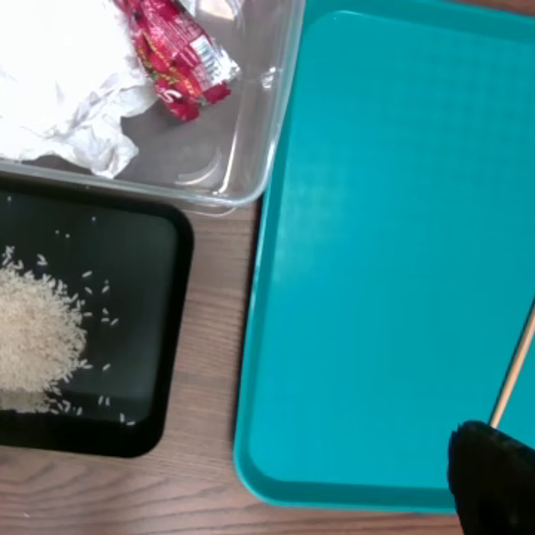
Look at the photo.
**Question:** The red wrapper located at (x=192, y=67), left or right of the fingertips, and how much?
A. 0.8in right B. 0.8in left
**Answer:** B. 0.8in left

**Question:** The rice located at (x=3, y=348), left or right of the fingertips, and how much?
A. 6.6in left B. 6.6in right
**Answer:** A. 6.6in left

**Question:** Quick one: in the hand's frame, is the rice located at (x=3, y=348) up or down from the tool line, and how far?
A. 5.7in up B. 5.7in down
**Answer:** B. 5.7in down

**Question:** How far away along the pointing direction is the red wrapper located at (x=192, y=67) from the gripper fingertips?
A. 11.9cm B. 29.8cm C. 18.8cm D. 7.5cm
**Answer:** B. 29.8cm

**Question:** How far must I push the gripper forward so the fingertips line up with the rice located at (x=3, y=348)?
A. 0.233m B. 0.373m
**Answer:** A. 0.233m

